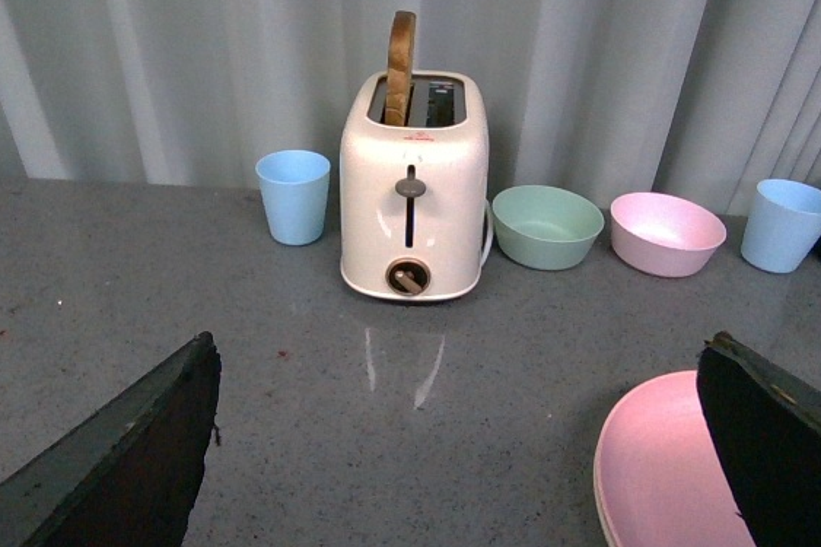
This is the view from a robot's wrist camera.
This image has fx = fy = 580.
Gripper needs to go left or right to reach the pink plate at (670, 515)?
right
In the direction the gripper is pointing, how far off is the pink plate at (670, 515) in millimetres? Roughly is fine. Just the number.
155
Compute the up-down displacement of the pink plate at (670, 515) from the gripper's pointing axis in the gripper's frame. I need it in millimetres. Roughly is fine.
down: 277
